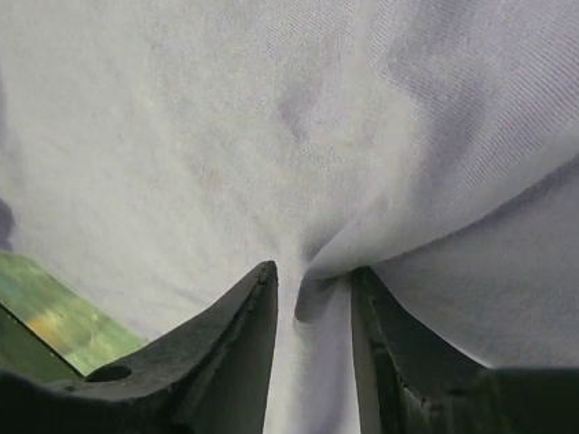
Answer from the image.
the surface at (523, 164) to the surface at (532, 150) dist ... 0.4 centimetres.
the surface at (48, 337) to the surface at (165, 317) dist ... 18.6 centimetres.
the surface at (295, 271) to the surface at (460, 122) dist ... 7.6 centimetres.
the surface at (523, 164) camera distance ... 9.4 centimetres.
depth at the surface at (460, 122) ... 9.7 centimetres.
